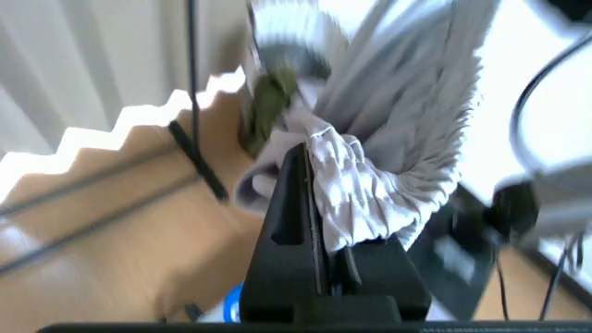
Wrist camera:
Looking through the camera, the spot at <102, 23> is about 77.7 cm away.
Looking through the camera, the spot at <220, 209> is about 100.9 cm away.
Looking through the camera, the spot at <123, 105> is about 100.5 cm away.
Looking through the camera, the spot at <92, 129> is about 96.7 cm away.
Looking through the camera, the spot at <317, 57> is about 112.2 cm away.
Looking through the camera, the spot at <222, 124> is about 120.7 cm away.
